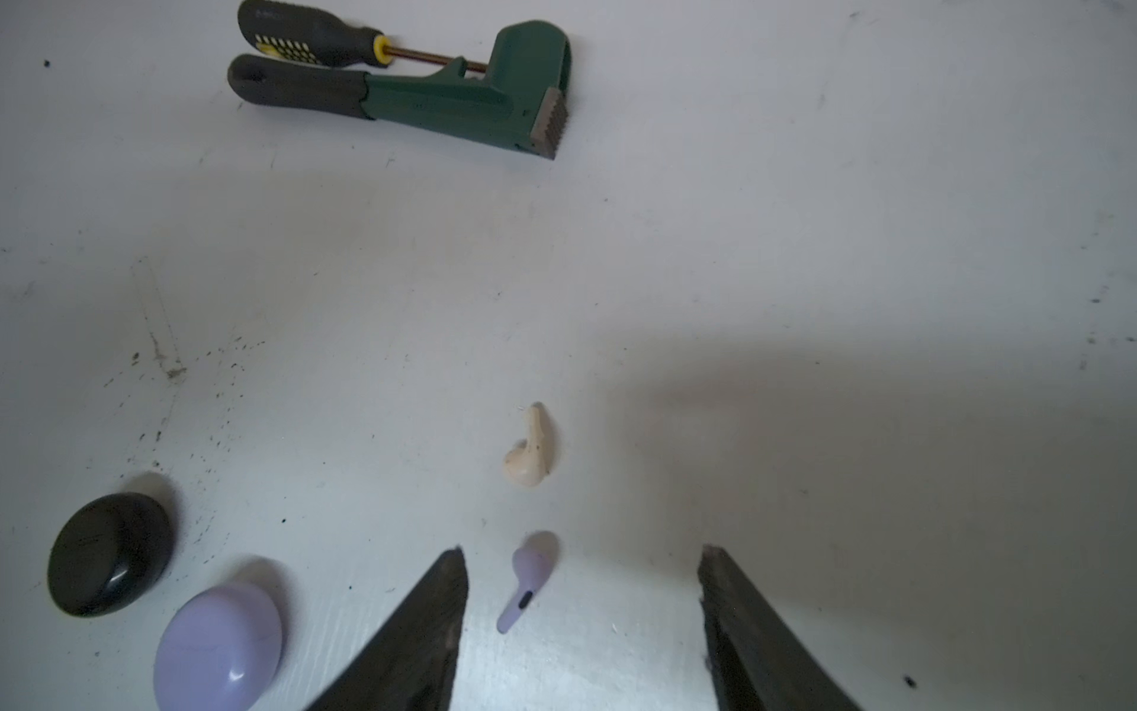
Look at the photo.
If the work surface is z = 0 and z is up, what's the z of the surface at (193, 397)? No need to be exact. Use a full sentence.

Relative to the work surface, the height of the surface at (193, 397) is 0 cm.

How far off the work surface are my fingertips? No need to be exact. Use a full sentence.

To bring its tips level with the work surface, the hand must descend 7 cm.

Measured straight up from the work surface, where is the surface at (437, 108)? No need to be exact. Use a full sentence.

Measured up from the work surface, the surface at (437, 108) is at 2 cm.

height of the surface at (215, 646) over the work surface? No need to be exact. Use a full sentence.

Measured up from the work surface, the surface at (215, 646) is at 2 cm.

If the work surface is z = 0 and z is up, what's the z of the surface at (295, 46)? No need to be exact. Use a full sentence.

Measured up from the work surface, the surface at (295, 46) is at 2 cm.

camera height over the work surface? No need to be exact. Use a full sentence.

The lens's height over the work surface is 18 cm.

